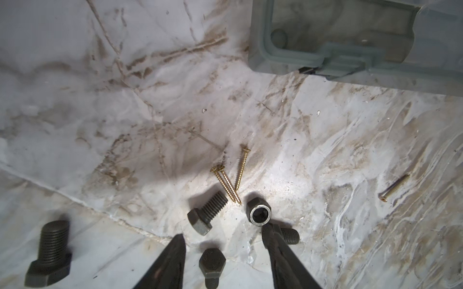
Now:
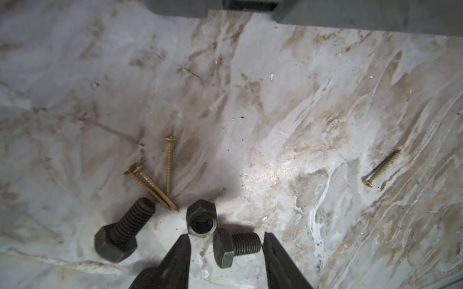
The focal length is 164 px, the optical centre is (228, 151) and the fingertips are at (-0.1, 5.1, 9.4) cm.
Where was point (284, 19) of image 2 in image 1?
[331, 77]
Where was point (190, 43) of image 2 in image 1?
[268, 88]
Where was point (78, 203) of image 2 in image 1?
[174, 190]
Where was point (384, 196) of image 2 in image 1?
[395, 212]
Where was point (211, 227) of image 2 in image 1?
[265, 219]
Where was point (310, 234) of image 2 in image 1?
[335, 236]
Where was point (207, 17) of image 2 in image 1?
[282, 74]
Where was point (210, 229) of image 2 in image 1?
[264, 220]
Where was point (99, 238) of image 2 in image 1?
[193, 216]
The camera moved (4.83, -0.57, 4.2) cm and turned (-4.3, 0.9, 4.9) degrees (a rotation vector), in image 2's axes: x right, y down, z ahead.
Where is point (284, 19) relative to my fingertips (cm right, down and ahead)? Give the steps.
Same point in image 1: (331, 77)
Lens distortion: small
Without the rotation = (331, 77) rotated by (4.3, -0.9, -4.9) degrees = (324, 54)
Disparity in x = 324 − 284 = 40 px
Pixels from centre = 324 − 228 = 96 px
Depth = (focal length × move right − pixels from centre × move ahead) / disparity = (164 × 4.83 − 96 × 4.2) / 40 = (792.12 − 403.2) / 40 = 388.92 / 40 = 9.7 cm
Right of the camera ≈ 3.3 cm
Down from the camera ≈ -7.4 cm
Offset = (right, down, depth) − fingertips = (3.3, -7.4, 9.7) − (-0.1, 5.1, 9.4) = (3.4, -12.5, 0.3) cm
Would the fingertips close on that exact spot? no
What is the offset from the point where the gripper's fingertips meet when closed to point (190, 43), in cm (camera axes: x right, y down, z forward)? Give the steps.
Same point in image 1: (268, 88)
Lens distortion: small
Without the rotation = (268, 88) rotated by (4.3, -0.9, -4.9) degrees = (260, 70)
Disparity in x = 260 − 190 = 70 px
Pixels from centre = 260 − 228 = 32 px
Depth = (focal length × move right − pixels from centre × move ahead) / disparity = (164 × 4.83 − 32 × 4.2) / 70 = (792.12 − 134.4) / 70 = 657.72 / 70 = 9.4 cm
Right of the camera ≈ -2.2 cm
Down from the camera ≈ -5.8 cm
Offset = (right, down, depth) − fingertips = (-2.2, -5.8, 9.4) − (-0.1, 5.1, 9.4) = (-2.1, -10.9, 0.0) cm
Would the fingertips close on that exact spot? no
